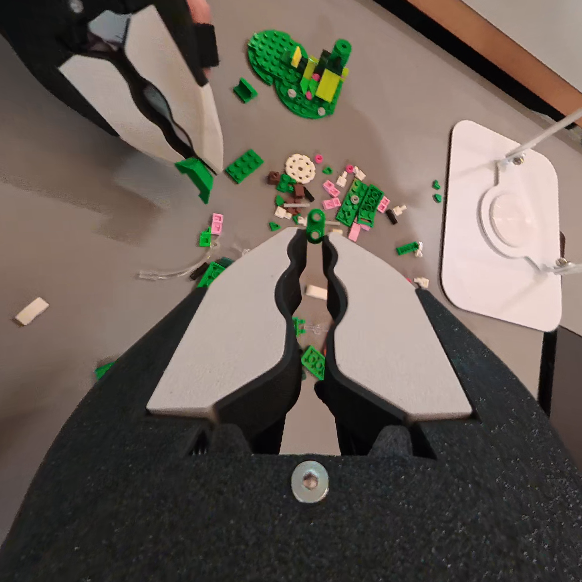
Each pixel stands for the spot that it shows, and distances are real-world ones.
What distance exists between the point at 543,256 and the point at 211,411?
0.43m

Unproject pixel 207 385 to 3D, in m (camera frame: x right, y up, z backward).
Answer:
(-0.017, -0.019, -0.071)

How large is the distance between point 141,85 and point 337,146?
0.588ft

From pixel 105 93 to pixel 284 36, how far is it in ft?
0.67

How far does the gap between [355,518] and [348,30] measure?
0.42 metres

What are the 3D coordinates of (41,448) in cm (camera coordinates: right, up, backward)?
(-15.2, -9.4, -22.2)

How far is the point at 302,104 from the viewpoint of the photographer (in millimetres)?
290

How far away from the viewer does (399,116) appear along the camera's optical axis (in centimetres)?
32.7

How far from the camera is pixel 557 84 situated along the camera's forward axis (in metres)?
0.35

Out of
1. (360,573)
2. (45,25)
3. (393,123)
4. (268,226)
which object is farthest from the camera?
(393,123)

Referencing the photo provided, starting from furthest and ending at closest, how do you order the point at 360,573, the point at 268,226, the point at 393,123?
the point at 393,123, the point at 268,226, the point at 360,573

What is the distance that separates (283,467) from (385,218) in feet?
0.95

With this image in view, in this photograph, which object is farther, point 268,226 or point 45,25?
point 268,226

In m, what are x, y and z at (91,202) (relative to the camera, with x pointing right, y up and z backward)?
(-0.144, 0.067, -0.241)

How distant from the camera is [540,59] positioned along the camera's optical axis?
1.093ft

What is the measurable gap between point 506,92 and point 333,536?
1.804 ft

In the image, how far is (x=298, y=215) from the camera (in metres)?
0.28

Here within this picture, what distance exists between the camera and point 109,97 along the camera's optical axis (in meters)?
0.18

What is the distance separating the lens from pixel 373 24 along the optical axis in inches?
13.07

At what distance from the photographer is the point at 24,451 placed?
0.720 feet

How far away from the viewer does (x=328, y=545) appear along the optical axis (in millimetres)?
47

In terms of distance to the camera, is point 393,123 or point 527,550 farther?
point 393,123
